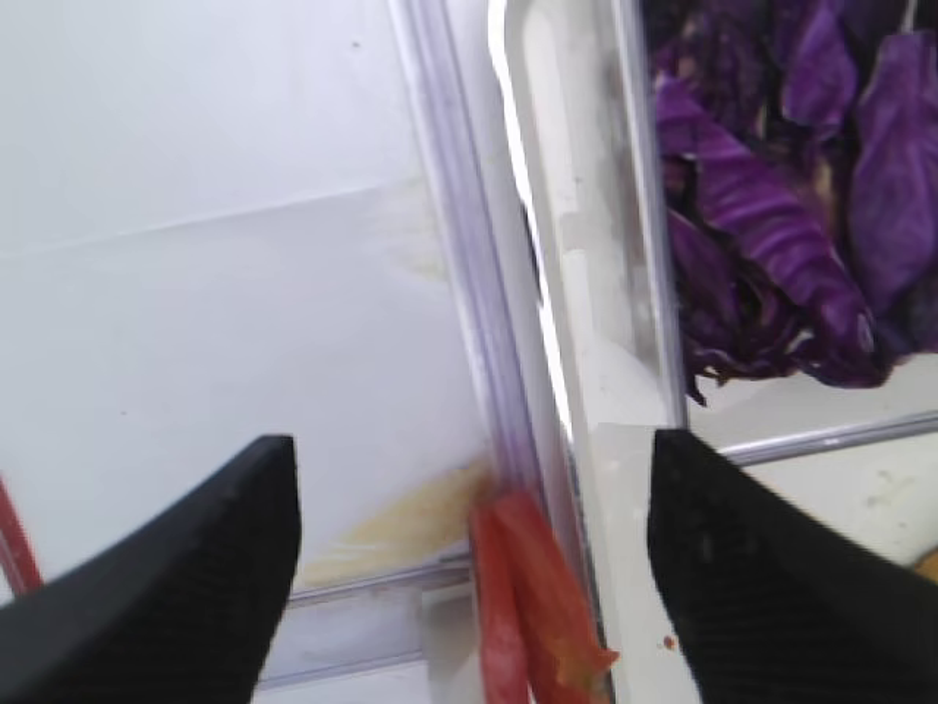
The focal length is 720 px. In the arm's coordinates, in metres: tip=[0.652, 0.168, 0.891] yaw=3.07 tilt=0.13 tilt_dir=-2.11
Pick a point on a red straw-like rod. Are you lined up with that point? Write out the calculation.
Red straw-like rod: pixel (18, 563)
Going straight down, the gripper lands at: (449, 324)
Offset right in the picture ≈ -0.142 m
Offset up in the picture ≈ -0.079 m
Picture right, in the arm's axes = (cos(yaw), sin(yaw)) = (cos(3.07), sin(3.07)) = (-0.997, 0.072)
Picture up, in the arm's axes = (-sin(yaw), cos(yaw)) = (-0.072, -0.997)
Move = offset right × picture right + offset up × picture up = -0.142 × (-0.997, 0.072) + (-0.079) × (-0.072, -0.997) = (0.147, 0.069) m
Goal = tip + move = (0.652, 0.168) + (0.147, 0.069) = (0.799, 0.237) m
Distance to move = √(0.147² + 0.069²) = 0.162 m
Lined up (within 0.02 m)? 0.162 ≥ 0.02, so no
